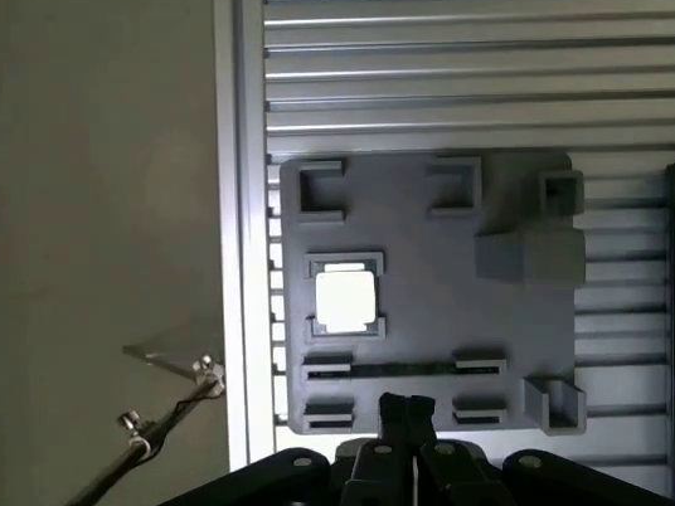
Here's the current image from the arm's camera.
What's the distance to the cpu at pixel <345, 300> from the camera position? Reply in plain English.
Roughly 13.7 inches.

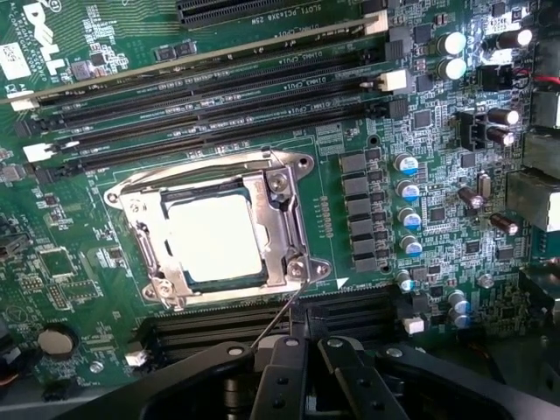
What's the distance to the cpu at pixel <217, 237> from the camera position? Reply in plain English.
Roughly 6.5 inches.

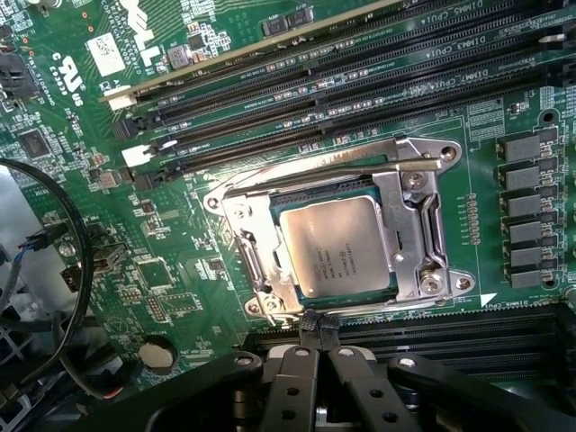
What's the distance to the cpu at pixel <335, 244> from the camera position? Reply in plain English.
Roughly 5.5 inches.

